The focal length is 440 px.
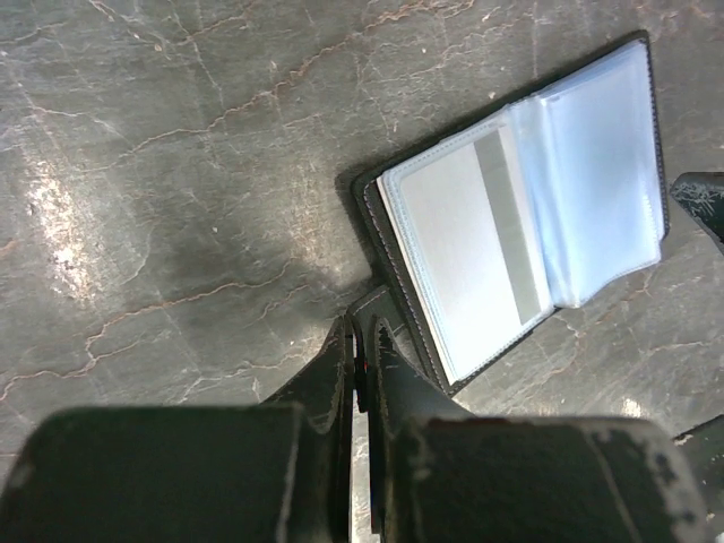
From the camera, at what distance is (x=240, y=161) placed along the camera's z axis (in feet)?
0.464

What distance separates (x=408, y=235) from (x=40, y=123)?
0.116 metres

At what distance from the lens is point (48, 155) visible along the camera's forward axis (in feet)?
0.397

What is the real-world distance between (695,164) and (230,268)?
24.4cm

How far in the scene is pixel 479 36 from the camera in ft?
0.541

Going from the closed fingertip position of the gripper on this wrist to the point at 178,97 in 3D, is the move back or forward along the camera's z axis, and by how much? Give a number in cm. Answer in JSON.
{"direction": "back", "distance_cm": 1.9}

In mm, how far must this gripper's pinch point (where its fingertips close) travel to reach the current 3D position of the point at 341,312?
22

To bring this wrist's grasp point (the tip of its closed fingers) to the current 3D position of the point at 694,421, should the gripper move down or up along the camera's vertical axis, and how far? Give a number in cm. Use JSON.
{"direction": "down", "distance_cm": 8.2}

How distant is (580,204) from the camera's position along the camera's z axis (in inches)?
7.68

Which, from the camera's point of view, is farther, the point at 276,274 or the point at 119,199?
the point at 276,274

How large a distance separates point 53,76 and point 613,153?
212 millimetres

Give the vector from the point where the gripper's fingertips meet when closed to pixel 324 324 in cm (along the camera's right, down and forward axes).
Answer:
(-1.5, 0.0, 1.8)

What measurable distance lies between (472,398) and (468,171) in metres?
0.106

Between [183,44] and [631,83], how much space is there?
0.185m

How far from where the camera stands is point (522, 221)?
0.187 metres

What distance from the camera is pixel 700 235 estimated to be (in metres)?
0.251

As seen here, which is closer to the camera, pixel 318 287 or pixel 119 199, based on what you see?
pixel 119 199

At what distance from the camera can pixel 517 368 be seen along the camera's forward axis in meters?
0.216

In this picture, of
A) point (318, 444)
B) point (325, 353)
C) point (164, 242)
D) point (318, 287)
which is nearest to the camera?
point (318, 444)

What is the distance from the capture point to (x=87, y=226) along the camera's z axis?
0.129 metres

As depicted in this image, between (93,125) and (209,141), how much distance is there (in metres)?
0.031

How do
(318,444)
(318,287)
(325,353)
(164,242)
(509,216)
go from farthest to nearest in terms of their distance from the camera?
(509,216)
(318,287)
(164,242)
(325,353)
(318,444)

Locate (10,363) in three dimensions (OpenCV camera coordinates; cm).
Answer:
(-10.5, 2.7, 12.9)

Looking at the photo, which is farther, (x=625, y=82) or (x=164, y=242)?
(x=625, y=82)

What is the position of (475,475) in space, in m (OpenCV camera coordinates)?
(0.007, 0.014, 0.031)

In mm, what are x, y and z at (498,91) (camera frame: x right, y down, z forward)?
(51, -72, 174)

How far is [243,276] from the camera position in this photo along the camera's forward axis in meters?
0.151
